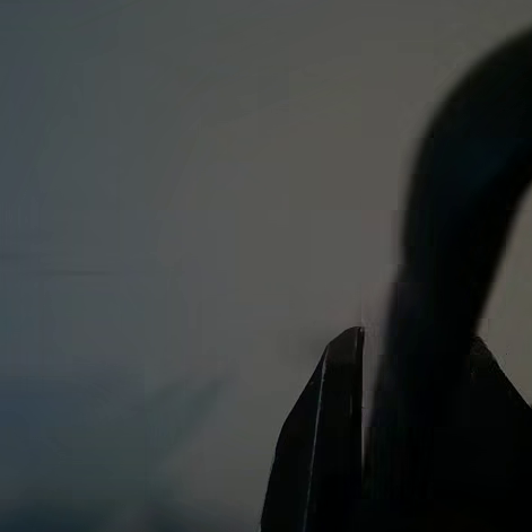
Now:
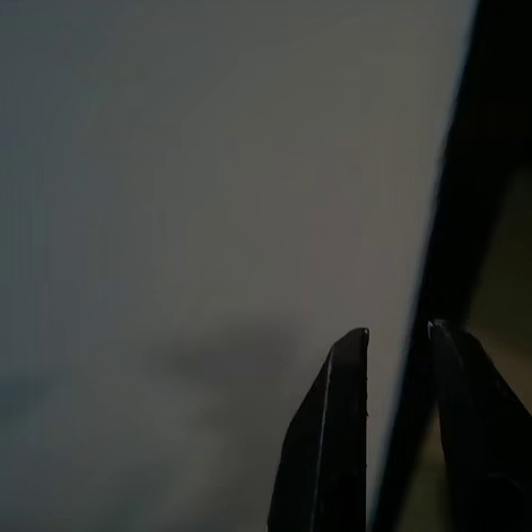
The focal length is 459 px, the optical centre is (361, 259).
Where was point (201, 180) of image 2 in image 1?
[351, 156]
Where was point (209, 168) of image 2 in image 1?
[357, 141]
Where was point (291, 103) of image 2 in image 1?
[437, 45]
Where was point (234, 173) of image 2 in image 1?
[384, 141]
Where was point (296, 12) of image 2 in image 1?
out of view
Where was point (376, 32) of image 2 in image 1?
out of view
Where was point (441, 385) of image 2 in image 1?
on the gripper
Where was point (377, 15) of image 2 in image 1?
out of view
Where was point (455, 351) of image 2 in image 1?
on the gripper
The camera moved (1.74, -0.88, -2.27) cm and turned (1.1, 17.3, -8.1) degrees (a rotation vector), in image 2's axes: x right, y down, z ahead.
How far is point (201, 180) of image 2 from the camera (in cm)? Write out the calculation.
Same point in image 1: (351, 156)
Lens distortion: small
Without the rotation = (351, 156) rotated by (-1.1, -17.3, 8.1) degrees = (223, 150)
Shift in y = 150 - 180 = -30 px
Pixels from centre = 150 - 259 = -109 px
Depth = (focal length * move down - pixels from centre * move ahead) / shift = (459 * (-0.88) - (-109) * (-2.27)) / (-30) = (-403.92 - 247.43) / (-30) = -651.35 / (-30) = 21.7 cm
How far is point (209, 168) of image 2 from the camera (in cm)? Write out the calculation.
Same point in image 1: (357, 141)
Lens distortion: small
Without the rotation = (357, 141) rotated by (-1.1, -17.3, 8.1) degrees = (232, 136)
Shift in y = 136 - 168 = -32 px
Pixels from centre = 136 - 259 = -123 px
Depth = (focal length * move down - pixels from centre * move ahead) / shift = (459 * (-0.88) - (-123) * (-2.27)) / (-32) = (-403.92 - 279.21) / (-32) = -683.13 / (-32) = 21.3 cm
